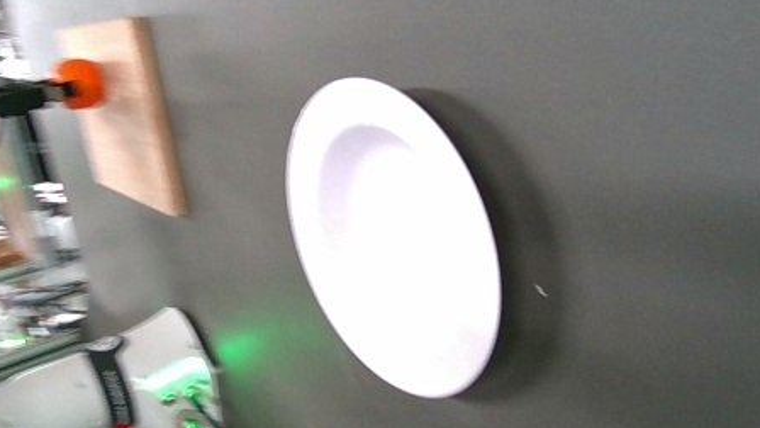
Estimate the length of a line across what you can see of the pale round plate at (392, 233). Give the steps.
Real span ≈ 21.2 cm
Edge pixels: (337, 82), (451, 395)
Span in the image = √((451 − 337)² + (395 − 82)²) = 333 px
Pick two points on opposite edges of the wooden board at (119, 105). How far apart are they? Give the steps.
Real span ≈ 23.9 cm
Edge pixels: (101, 23), (140, 202)
Span in the image = √((140 − 101)² + (202 − 23)²) = 183 px
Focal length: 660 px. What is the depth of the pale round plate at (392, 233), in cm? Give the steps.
Depth = focal length × real span ÷ span in the image = 660 × 21.2 ÷ 333 = 42.0 cm
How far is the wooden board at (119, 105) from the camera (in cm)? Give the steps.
Depth = focal length × real span ÷ span in the image = 660 × 23.9 ÷ 183 = 86.2 cm
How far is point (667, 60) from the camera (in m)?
0.279
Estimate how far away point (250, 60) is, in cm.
57.1
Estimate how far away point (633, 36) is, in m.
0.287
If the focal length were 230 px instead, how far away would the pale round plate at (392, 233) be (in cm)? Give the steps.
Depth = focal length × real span ÷ span in the image = 230 × 21.2 ÷ 333 = 14.6 cm
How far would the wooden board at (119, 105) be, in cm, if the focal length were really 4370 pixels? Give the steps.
Depth = focal length × real span ÷ span in the image = 4370 × 23.9 ÷ 183 = 570.7 cm
